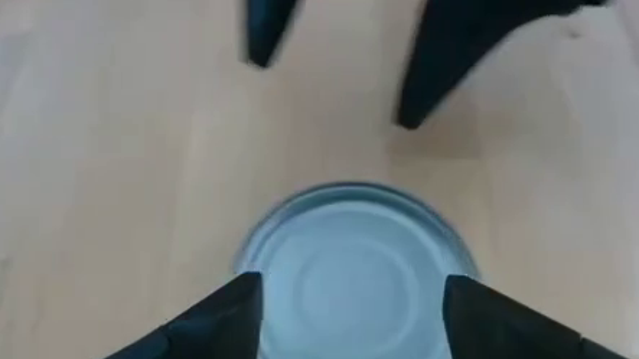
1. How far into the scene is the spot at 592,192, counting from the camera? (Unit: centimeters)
21.6 centimeters from the camera.
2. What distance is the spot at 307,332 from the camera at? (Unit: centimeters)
Close to 16.5 centimeters.
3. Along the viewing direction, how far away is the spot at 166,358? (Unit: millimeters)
Maybe 63 millimeters.
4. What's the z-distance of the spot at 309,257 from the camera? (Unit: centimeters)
Roughly 17.9 centimeters from the viewpoint.
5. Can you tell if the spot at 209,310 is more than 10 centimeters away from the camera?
no
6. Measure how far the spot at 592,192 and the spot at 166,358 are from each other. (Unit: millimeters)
Just about 213 millimeters.
